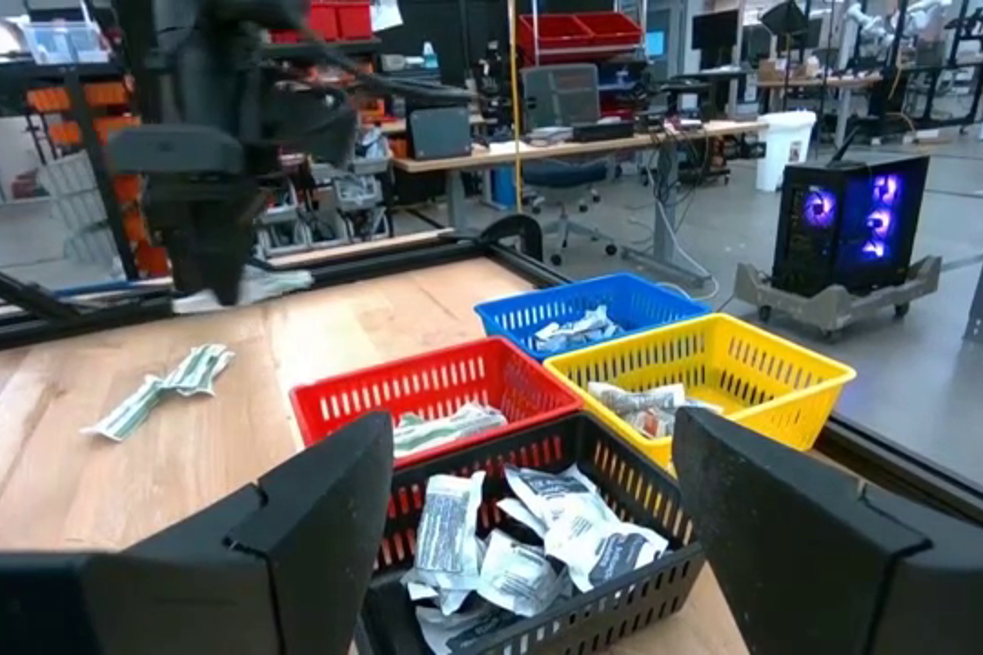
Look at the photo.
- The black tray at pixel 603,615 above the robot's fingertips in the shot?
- no
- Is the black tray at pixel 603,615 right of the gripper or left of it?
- right
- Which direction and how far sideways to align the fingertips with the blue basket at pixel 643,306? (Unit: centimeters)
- 13.3 centimeters to the right
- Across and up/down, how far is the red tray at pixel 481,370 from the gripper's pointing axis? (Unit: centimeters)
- 0.5 centimeters to the left, 11.8 centimeters down
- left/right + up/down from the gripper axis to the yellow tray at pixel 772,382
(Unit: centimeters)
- 18.6 centimeters to the right, 11.2 centimeters down
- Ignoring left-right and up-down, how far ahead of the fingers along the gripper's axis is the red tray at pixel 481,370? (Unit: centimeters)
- 29.1 centimeters
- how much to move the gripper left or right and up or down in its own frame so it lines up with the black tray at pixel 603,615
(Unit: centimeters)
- 4.2 centimeters to the right, 13.6 centimeters down
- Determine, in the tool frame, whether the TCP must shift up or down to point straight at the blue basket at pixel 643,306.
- down
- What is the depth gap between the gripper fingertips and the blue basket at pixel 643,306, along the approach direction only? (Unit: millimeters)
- 383 millimeters
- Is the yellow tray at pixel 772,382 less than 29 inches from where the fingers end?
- yes
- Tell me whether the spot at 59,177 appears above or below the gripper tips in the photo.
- above
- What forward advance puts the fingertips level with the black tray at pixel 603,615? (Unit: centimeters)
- 8.9 centimeters
